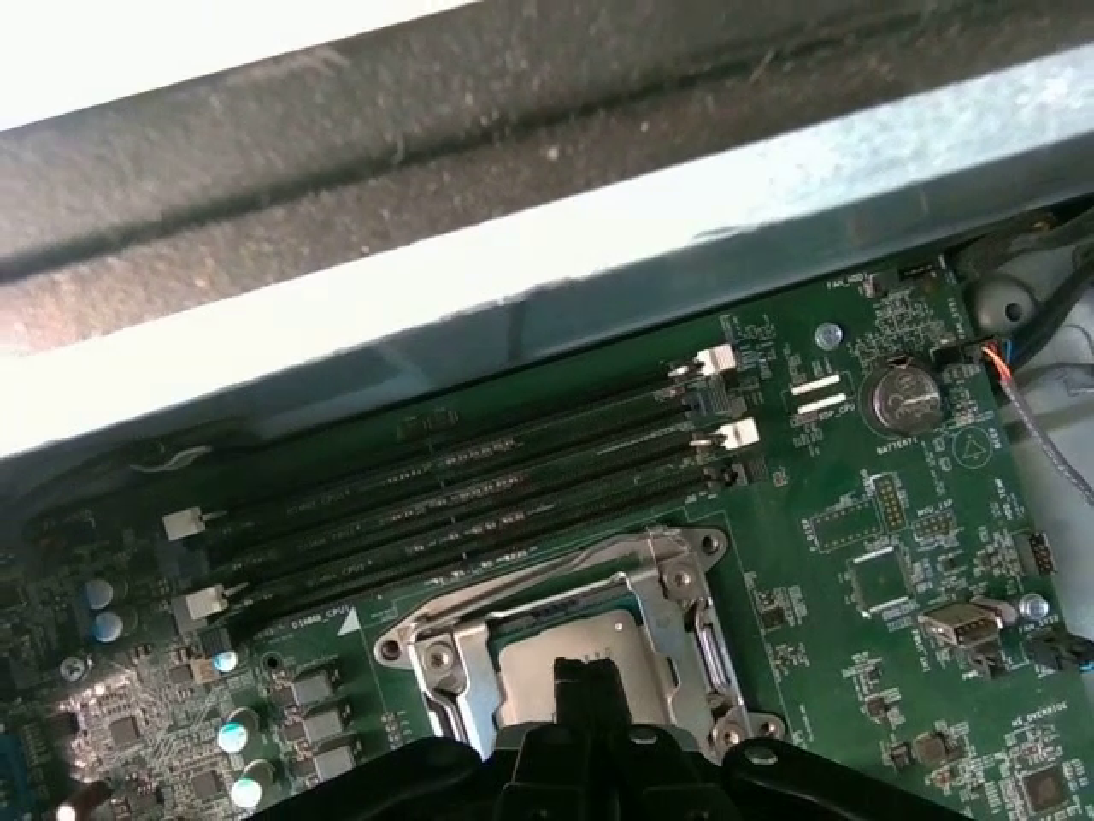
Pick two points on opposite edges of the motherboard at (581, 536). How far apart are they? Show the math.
Physical span ≈ 28.8 cm
Edge pixels: (22, 538), (1046, 536)
Span in pixels = √((1046 - 22)² + (538 - 536)²) = 1024 px
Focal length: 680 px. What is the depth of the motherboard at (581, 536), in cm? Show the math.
Distance = focal length · physical span / span in pixels = 680 · 28.8 / 1024 = 19.1 cm
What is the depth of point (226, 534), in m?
0.18
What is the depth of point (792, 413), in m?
0.20
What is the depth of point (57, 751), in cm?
18.0
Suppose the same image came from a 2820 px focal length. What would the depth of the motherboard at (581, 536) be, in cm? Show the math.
Distance = focal length · physical span / span in pixels = 2820 · 28.8 / 1024 = 79.3 cm
